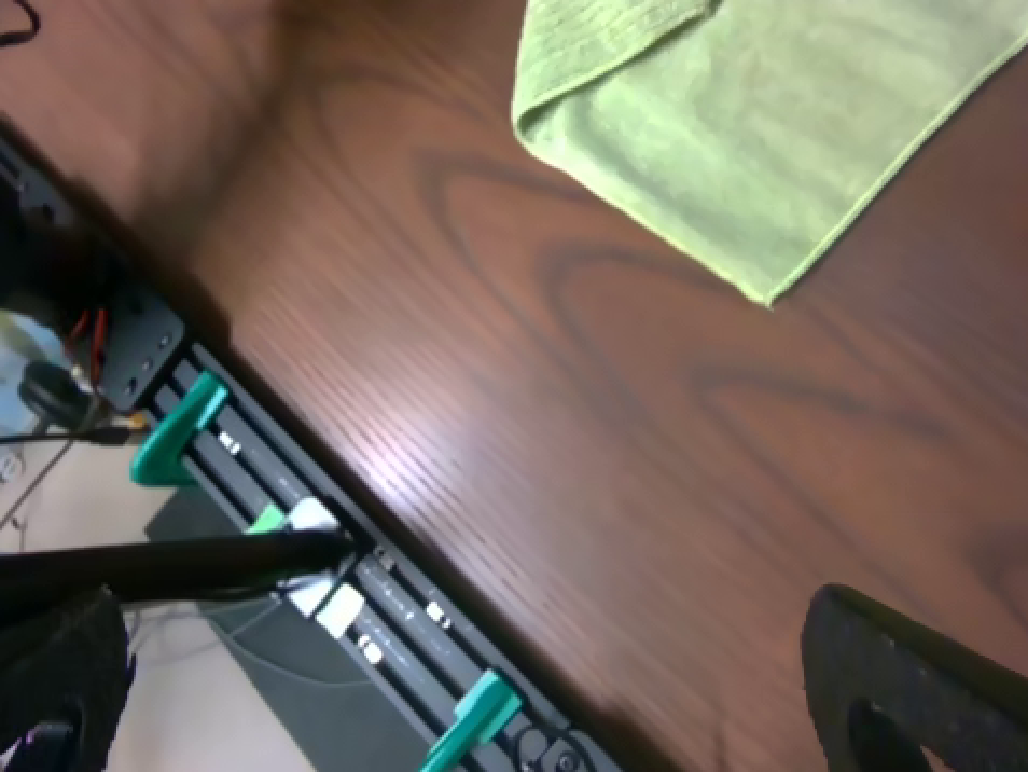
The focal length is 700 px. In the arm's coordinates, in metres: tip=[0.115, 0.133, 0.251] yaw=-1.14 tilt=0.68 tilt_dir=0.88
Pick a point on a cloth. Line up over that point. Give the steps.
Cloth: pixel (785, 130)
Spot straight below the gripper: (636, 547)
Error right in the image ≈ 0.081 m
Error up in the image ≈ 0.204 m
Image right, in the arm's axes = (cos(yaw), sin(yaw)) = (cos(-1.14), sin(-1.14)) = (0.418, -0.909)
Image up, in the arm's axes = (-sin(yaw), cos(yaw)) = (0.909, 0.418)
Move = error right * image right + error up * image up = 0.081 * (0.418, -0.909) + 0.204 * (0.909, 0.418) = (0.219, 0.012) m
New position = tip + move = (0.115, 0.133) + (0.219, 0.012) = (0.334, 0.145) m
Length of the move = sqrt(0.219^2 + 0.012^2) = 0.219 m
Lined up before moving (within 0.02 m)? 0.219 >= 0.02, so no
